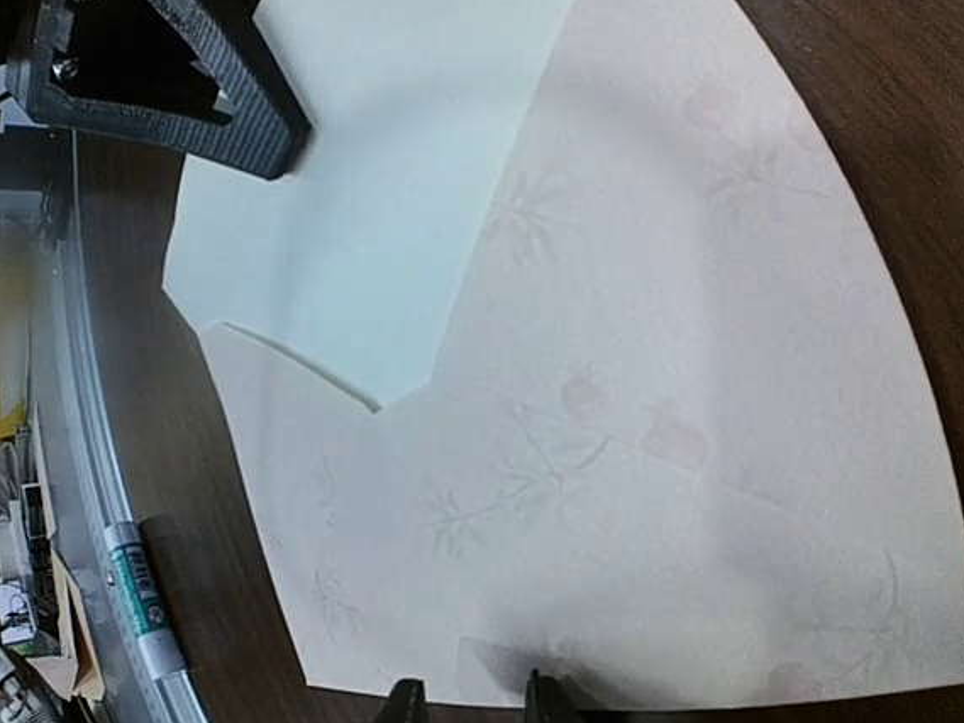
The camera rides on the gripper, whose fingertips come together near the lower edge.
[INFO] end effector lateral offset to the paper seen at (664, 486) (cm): 2.6 to the right
